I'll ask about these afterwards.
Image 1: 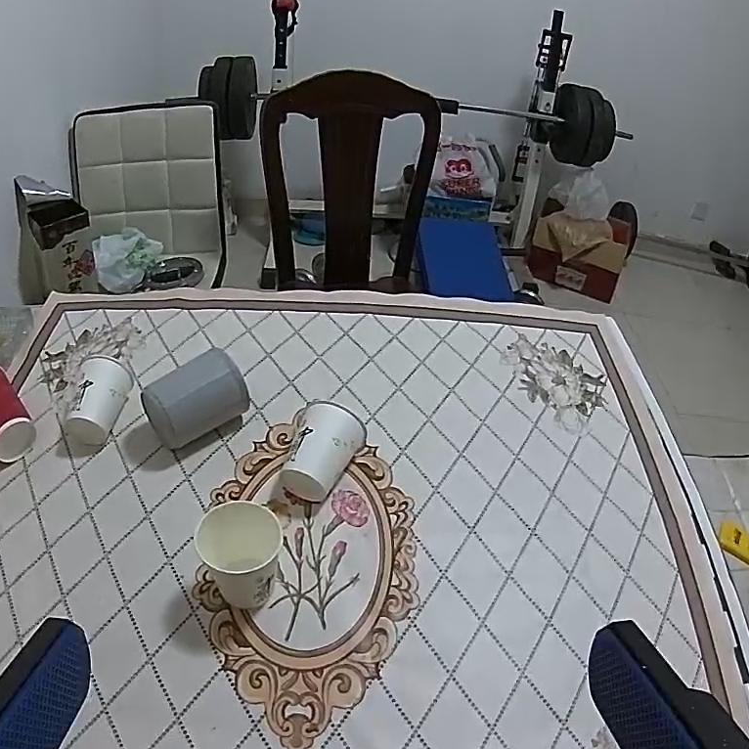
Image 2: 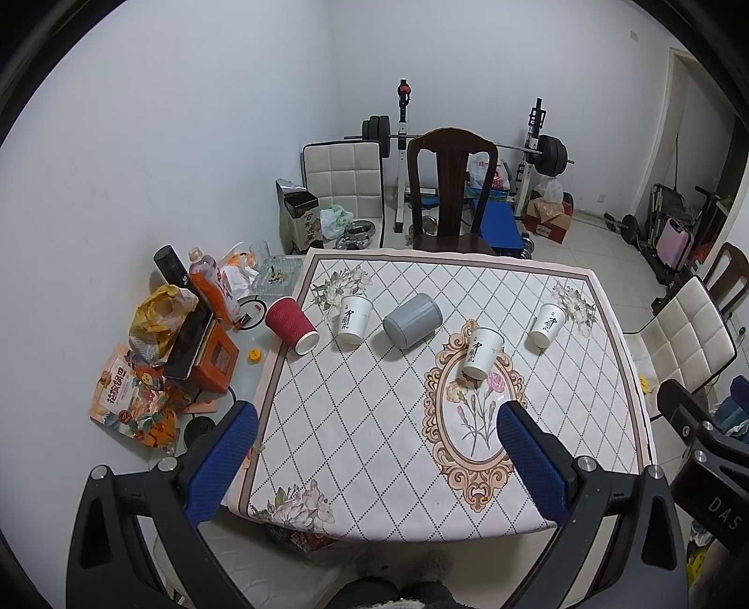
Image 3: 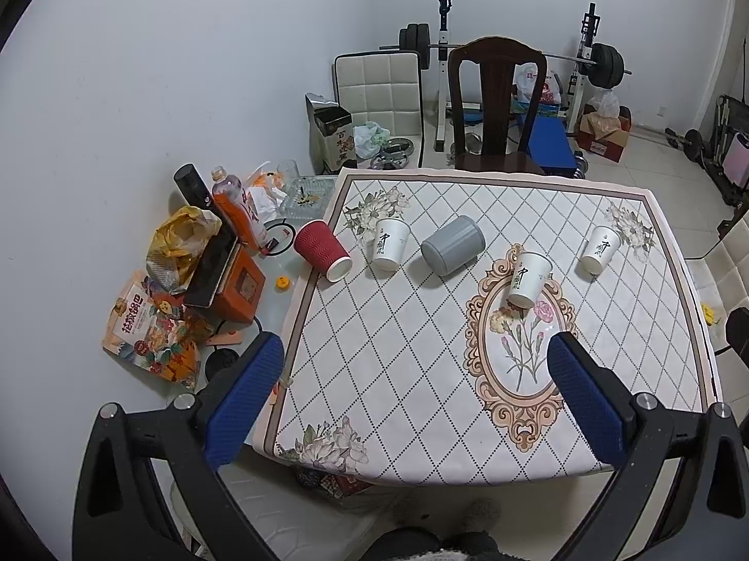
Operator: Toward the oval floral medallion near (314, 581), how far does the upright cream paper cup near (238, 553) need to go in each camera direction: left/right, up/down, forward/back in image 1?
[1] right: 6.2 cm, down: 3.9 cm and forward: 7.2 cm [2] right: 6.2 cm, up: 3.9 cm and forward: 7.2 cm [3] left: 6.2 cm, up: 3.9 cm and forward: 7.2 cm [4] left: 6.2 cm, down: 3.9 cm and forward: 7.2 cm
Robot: [1] right: 6.2 cm, down: 3.9 cm and forward: 7.2 cm
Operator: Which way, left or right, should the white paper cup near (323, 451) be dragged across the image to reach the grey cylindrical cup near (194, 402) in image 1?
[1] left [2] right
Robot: [1] left
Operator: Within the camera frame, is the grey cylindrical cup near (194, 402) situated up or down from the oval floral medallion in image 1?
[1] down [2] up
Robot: [2] up
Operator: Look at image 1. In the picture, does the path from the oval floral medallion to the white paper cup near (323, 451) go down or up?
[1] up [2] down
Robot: [1] up
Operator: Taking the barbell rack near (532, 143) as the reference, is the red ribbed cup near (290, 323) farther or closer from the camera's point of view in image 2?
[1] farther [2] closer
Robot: [2] closer
